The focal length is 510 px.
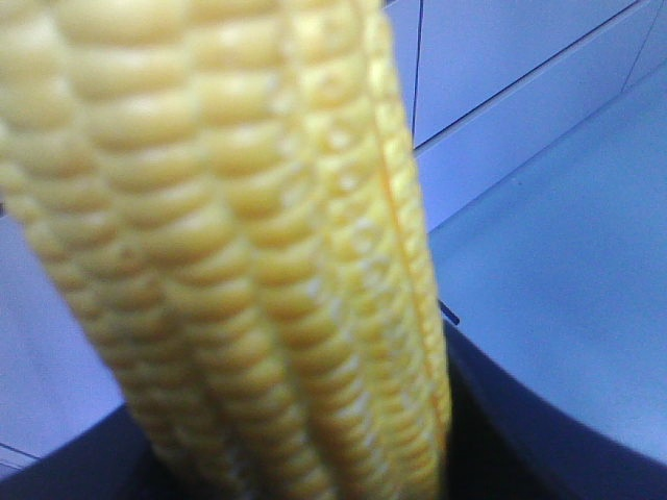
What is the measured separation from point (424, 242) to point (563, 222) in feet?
4.224

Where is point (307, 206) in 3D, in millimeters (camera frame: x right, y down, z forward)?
(-2, -3, 62)

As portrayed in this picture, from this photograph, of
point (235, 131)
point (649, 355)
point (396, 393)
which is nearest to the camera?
point (235, 131)

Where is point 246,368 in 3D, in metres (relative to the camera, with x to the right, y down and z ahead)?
(-0.009, 0.018, 0.066)

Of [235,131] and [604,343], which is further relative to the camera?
[604,343]

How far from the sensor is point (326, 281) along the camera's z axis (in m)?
0.065

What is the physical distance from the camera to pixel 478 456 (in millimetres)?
82

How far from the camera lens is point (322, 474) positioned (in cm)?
7.7

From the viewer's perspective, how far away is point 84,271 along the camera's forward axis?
63mm

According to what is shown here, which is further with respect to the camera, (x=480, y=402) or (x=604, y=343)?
(x=604, y=343)

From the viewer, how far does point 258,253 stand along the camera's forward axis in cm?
6.1

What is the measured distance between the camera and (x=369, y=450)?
0.076m

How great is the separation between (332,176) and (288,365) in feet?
0.082

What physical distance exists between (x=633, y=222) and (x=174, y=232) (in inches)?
55.86

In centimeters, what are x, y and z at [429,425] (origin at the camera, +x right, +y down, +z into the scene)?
(1.8, 3.2, 8.3)

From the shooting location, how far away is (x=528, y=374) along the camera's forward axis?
1.106m

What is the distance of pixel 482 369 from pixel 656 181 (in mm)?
1437

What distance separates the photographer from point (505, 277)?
116.3 cm

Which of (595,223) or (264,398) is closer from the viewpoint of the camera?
(264,398)

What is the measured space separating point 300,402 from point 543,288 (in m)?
1.198

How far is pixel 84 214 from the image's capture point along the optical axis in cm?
5.9

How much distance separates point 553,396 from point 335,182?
116.4cm

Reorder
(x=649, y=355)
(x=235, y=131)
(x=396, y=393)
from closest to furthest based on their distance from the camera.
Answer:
(x=235, y=131)
(x=396, y=393)
(x=649, y=355)
